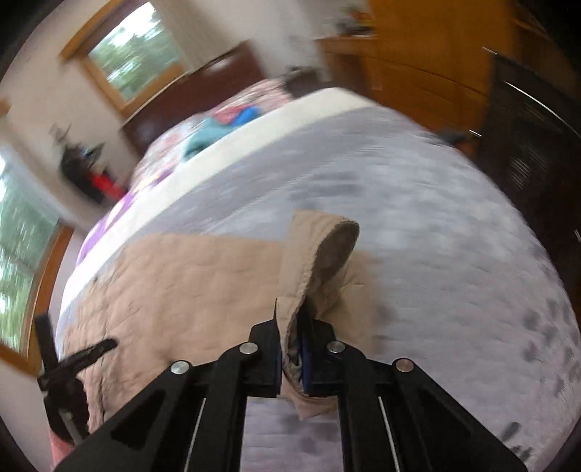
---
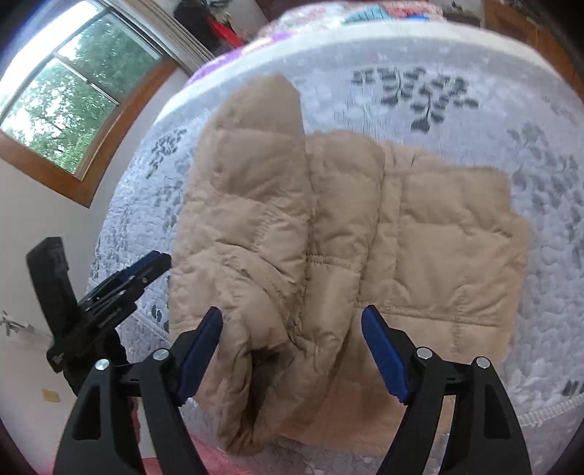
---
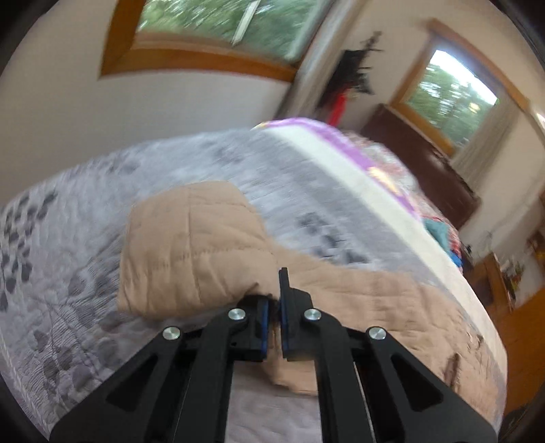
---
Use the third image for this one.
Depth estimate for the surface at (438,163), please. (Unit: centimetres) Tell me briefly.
About 185.0 centimeters.
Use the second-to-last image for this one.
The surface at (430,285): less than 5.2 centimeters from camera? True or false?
False.
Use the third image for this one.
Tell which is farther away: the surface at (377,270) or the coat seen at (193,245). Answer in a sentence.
I think the surface at (377,270).
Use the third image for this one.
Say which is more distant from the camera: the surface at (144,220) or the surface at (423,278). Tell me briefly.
Farther: the surface at (423,278)
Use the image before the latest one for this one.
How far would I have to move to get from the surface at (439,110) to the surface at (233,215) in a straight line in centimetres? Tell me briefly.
Looks like 27.2 centimeters.
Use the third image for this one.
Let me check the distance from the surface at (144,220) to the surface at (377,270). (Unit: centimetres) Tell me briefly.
Around 32.6 centimeters, point to point.
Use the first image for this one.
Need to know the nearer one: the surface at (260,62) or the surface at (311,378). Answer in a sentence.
That's the surface at (311,378).
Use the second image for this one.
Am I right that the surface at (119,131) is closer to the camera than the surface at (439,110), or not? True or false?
False.
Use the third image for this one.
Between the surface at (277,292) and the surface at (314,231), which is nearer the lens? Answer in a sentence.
That would be the surface at (277,292).
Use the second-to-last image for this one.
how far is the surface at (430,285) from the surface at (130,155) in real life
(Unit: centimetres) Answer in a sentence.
That's roughly 180.3 centimeters.
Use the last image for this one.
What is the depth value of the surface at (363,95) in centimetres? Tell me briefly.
207.0 centimeters.
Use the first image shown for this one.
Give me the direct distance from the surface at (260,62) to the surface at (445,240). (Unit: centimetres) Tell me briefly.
Close to 268.3 centimeters.
